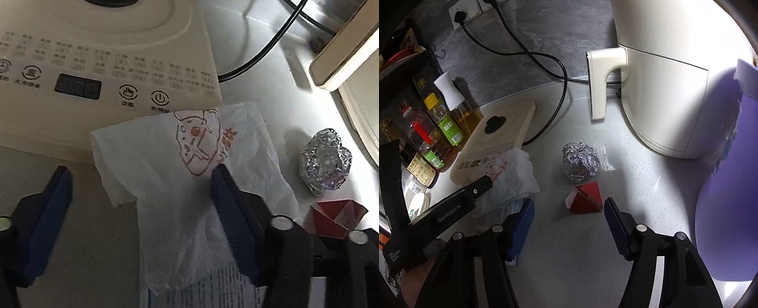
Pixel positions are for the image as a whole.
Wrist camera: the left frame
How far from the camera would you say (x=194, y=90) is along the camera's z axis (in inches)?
6.50

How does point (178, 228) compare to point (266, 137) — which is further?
point (266, 137)

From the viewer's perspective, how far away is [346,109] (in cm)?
28.5

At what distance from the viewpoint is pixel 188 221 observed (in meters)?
0.12

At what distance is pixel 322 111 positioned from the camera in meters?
0.27

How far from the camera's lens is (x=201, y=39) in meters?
0.20

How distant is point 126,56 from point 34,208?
110 mm

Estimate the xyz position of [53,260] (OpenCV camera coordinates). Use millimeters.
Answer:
(-61, 54, 114)

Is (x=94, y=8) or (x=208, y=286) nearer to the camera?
(x=208, y=286)

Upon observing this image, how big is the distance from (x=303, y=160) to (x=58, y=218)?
0.17 meters

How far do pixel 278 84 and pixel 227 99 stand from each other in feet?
0.25

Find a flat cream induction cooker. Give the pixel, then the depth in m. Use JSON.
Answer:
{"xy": [76, 45], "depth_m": 0.146}

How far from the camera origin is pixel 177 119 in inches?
5.26

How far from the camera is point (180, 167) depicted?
0.13 m

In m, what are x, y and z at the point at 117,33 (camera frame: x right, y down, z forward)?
(-0.046, -0.079, 0.165)

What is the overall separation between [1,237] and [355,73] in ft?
1.11

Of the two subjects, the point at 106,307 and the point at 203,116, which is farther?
the point at 203,116

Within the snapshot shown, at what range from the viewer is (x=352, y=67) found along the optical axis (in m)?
0.23
